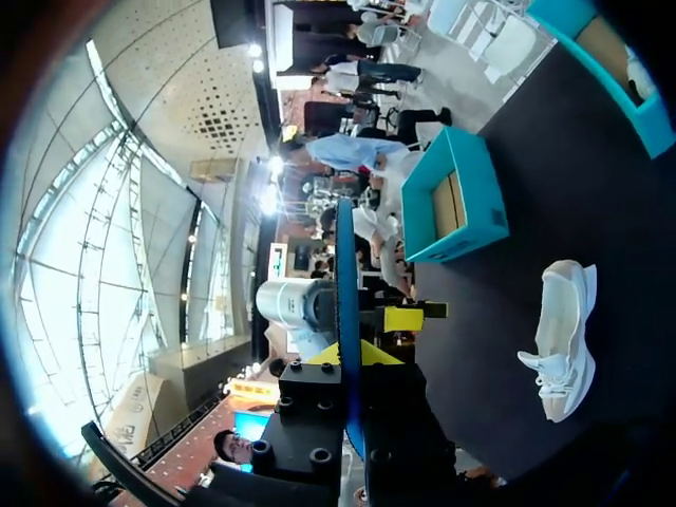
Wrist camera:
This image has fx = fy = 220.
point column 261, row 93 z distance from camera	473.2 cm
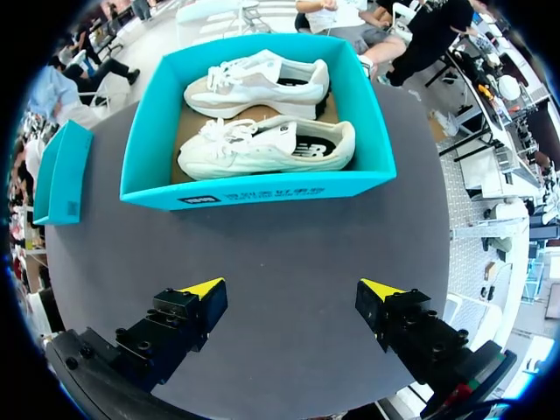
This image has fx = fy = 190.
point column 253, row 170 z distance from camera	25.3 cm
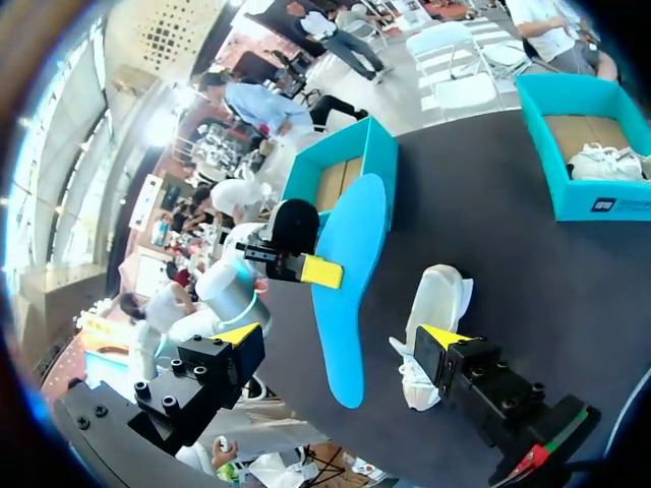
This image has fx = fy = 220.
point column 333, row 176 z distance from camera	77.5 cm
